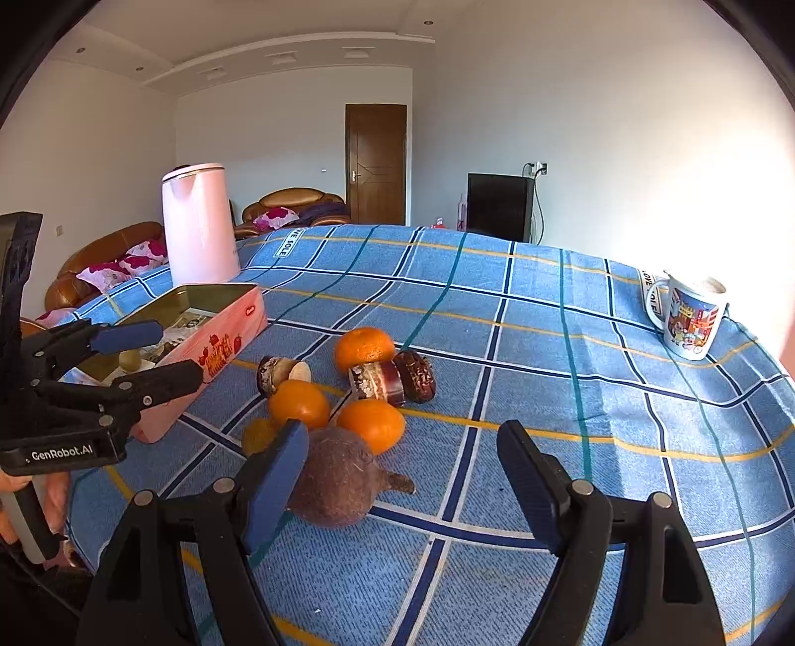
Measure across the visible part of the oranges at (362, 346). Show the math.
True size ≈ 4.6 cm
Edges: (334, 357), (390, 337)
Size in the image = sqrt((390 - 334)^2 + (357 - 337)^2) = 59 px
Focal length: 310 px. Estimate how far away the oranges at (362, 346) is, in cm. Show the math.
Distance = focal length * true size / size in the image = 310 * 4.6 / 59 = 24.2 cm
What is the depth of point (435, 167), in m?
3.080
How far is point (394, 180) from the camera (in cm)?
406.7
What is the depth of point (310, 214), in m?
3.269
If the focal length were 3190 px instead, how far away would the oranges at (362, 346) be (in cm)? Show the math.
Distance = focal length * true size / size in the image = 3190 * 4.6 / 59 = 248.7 cm
